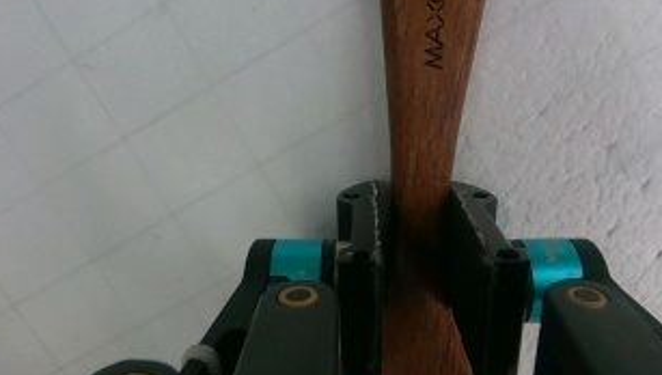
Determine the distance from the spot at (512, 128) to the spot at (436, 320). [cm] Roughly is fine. Close to 4 cm.
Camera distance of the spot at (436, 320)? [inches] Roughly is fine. Approximately 3 in.
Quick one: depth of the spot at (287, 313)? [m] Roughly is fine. About 0.06 m.
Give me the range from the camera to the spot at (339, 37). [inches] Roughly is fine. The depth is 4 in.
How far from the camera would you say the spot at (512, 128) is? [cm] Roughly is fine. Close to 10 cm.
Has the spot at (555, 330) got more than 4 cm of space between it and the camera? Yes
